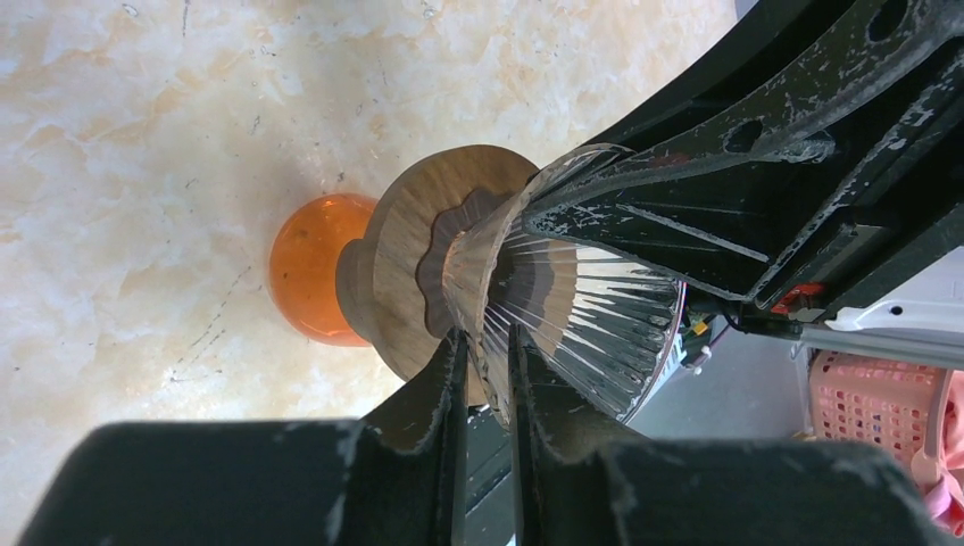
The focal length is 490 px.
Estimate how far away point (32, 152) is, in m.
0.21
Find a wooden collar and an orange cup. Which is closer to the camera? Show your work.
Wooden collar: at (404, 262), depth ≈ 16.7 cm
Orange cup: at (307, 267), depth ≈ 27.5 cm
Depths: 16.7 < 27.5
Closer to the camera: wooden collar
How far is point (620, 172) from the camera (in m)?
0.14
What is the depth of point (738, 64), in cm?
12.4
